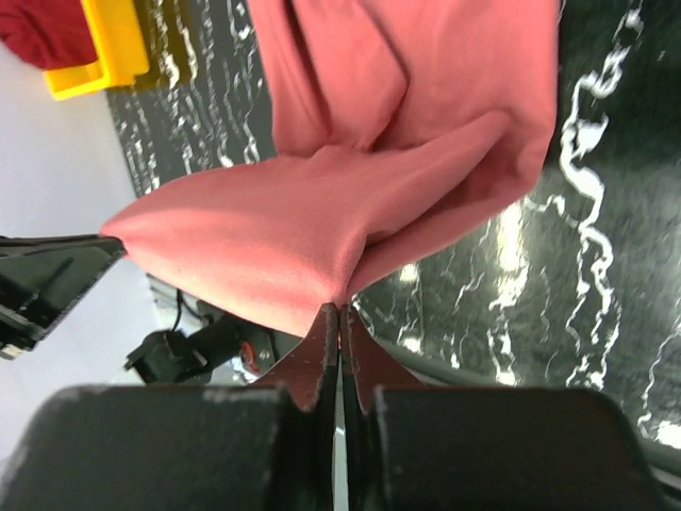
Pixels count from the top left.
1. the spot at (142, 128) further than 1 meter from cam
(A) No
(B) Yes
A
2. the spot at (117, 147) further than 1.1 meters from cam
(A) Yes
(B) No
B
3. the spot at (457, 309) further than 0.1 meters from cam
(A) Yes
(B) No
A
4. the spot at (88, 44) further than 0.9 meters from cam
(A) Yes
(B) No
B
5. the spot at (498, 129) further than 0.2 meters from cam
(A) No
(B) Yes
B
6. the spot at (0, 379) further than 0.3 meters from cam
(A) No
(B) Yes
B
